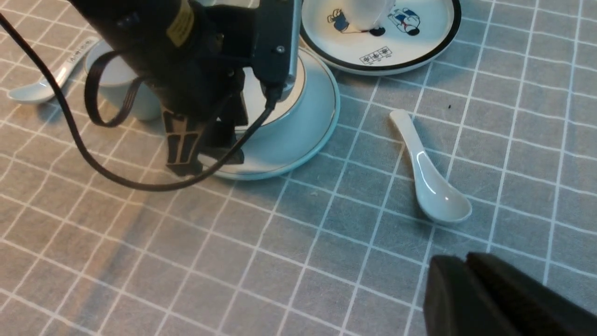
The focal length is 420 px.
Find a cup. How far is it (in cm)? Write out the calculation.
Location: (364, 14)
Opposite edges: (344, 15), (387, 15)
Size in the image = 387 - 344 = 43 px
Real size ≈ 4.9 cm
Depth = focal length · real size / size in the image = 420 · 4.9 / 43 = 47.9 cm
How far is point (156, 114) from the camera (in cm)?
46.2
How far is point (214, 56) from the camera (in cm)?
30.2
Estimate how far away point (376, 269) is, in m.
0.372
